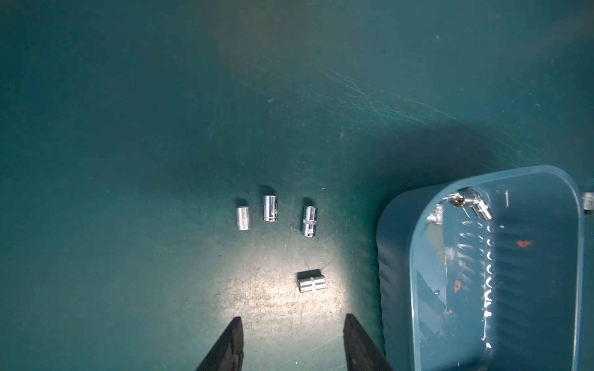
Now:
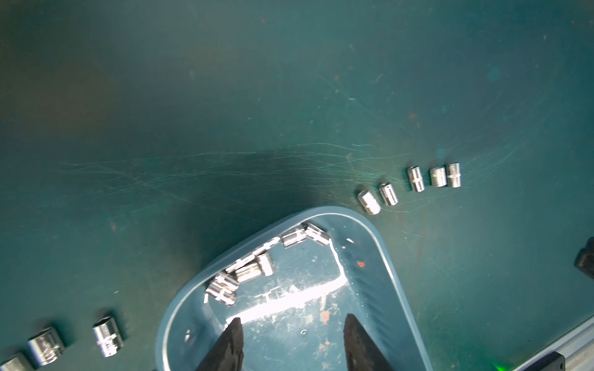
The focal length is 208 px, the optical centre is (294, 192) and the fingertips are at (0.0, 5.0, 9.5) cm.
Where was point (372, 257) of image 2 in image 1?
[555, 234]
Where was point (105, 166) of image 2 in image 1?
[355, 84]
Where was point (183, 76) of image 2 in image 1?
[430, 37]
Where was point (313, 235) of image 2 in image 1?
[482, 206]
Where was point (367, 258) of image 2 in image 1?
[541, 237]
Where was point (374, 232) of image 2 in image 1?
[580, 205]
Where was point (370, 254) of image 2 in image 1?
[554, 231]
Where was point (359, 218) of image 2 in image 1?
[574, 187]
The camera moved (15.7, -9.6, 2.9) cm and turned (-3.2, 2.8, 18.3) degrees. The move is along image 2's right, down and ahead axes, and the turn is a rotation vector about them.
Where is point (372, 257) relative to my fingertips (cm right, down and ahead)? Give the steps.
Same point in image 1: (555, 234)
Lens distortion: small
With the camera's turn undone = (555, 234) rotated by (3.2, -2.8, -18.3) degrees = (529, 143)
Disparity in x = 529 - 372 = 157 px
Pixels from centre = 529 - 294 = 235 px
Depth = (focal length * move right - pixels from centre * move ahead) / disparity = (208 * 15.7 - 235 * 2.9) / 157 = (3265.6 - 681.5) / 157 = 2584.1 / 157 = 16.5 cm
Right of the camera: about 6.2 cm
Down from the camera: about 4.9 cm
Offset = (right, down, depth) - fingertips = (6.2, 4.9, 16.5) - (0.0, 5.0, 9.5) = (6.2, -0.1, 7.0) cm
Would the fingertips close on that exact spot? no
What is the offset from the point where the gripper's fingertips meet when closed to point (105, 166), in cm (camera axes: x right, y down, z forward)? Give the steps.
Same point in image 1: (355, 84)
Lens distortion: small
With the camera's turn undone = (355, 84) rotated by (3.2, -2.8, -18.3) degrees = (307, 57)
Disparity in x = 307 - 105 = 202 px
Pixels from centre = 307 - 294 = 13 px
Depth = (focal length * move right - pixels from centre * move ahead) / disparity = (208 * 15.7 - 13 * 2.9) / 202 = (3265.6 - 37.7) / 202 = 3227.9 / 202 = 16.0 cm
Right of the camera = (x - centre x) * depth / focal length = (105 - 294) * 16.0 / 208 = -14.5 cm
Down from the camera = (y - centre y) * depth / focal length = (166 - 192) * 16.0 / 208 = -2.0 cm
Offset = (right, down, depth) - fingertips = (-14.5, -2.0, 16.0) - (0.0, 5.0, 9.5) = (-14.5, -7.0, 6.5) cm
Would the fingertips close on that exact spot? no
